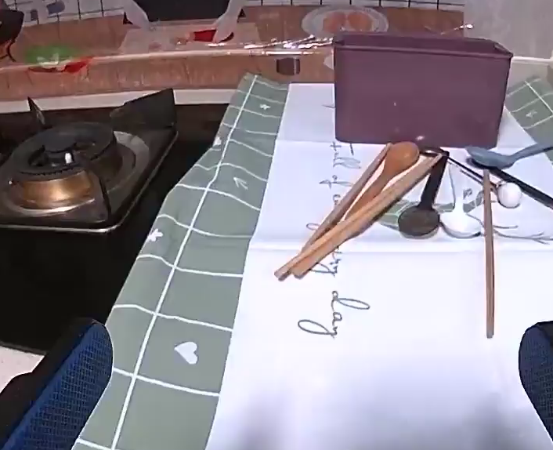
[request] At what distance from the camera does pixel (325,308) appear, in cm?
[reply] Approximately 30.6 cm.
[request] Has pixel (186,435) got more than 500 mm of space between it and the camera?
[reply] no
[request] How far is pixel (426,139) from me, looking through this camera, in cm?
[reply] Estimated at 48.6 cm.
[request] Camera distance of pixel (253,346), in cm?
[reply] Around 28.5 cm.
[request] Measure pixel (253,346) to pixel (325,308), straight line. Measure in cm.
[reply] They're about 5.4 cm apart.
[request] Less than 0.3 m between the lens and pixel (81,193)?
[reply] no
